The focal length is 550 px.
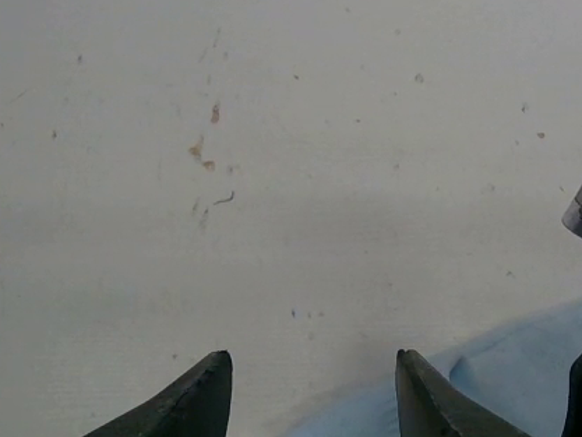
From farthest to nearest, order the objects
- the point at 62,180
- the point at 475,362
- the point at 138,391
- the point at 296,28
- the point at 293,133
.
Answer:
the point at 296,28 > the point at 293,133 > the point at 62,180 > the point at 475,362 > the point at 138,391

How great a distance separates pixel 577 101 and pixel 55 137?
404 millimetres

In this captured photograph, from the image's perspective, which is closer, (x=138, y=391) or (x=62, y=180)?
(x=138, y=391)

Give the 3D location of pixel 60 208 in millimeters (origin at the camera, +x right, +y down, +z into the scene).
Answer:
(-146, -5, 364)

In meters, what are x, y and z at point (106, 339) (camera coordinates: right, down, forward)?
(-0.110, 0.073, 0.333)

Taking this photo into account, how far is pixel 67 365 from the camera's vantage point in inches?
12.81

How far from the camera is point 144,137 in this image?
39.0 centimetres

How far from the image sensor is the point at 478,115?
42.8 cm

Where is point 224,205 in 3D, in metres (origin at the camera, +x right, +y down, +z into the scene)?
(-0.044, -0.008, 0.375)

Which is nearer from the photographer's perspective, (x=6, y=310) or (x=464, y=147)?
(x=6, y=310)

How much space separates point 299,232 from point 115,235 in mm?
119

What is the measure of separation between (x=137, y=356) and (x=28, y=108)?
0.19m

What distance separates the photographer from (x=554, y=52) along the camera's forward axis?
0.46m

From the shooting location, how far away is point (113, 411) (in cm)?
31.8

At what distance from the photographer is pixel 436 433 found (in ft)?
0.29

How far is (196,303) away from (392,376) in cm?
13.4

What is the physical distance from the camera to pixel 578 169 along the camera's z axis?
418mm

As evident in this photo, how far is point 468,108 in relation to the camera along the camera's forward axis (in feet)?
1.41

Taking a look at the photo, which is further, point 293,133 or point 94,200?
point 293,133

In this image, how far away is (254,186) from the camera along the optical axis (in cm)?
38.3

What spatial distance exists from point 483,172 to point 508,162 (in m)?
0.02

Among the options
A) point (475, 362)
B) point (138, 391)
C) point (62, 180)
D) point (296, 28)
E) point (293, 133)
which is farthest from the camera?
point (296, 28)

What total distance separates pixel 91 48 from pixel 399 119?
229mm
